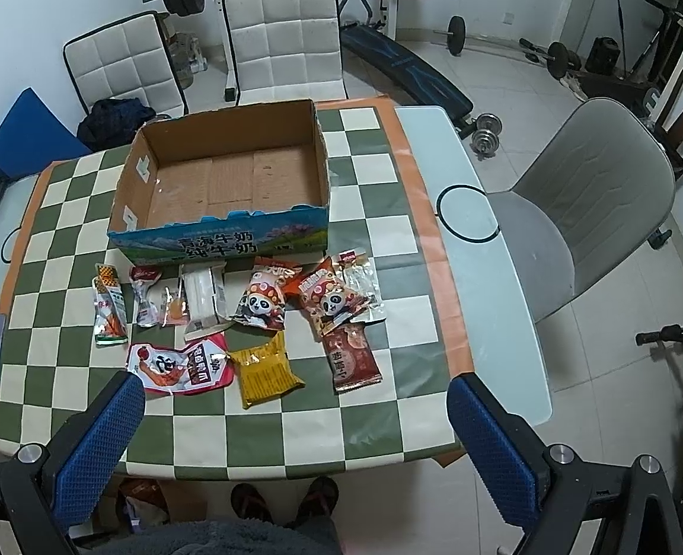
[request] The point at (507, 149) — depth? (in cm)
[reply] 172.3 cm
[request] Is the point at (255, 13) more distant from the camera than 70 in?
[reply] No
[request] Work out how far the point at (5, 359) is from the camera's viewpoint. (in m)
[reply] 0.457 m
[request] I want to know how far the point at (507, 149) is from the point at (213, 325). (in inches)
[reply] 70.4 in
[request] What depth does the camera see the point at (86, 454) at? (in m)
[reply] 0.067 m
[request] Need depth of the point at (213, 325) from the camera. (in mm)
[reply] 505 mm
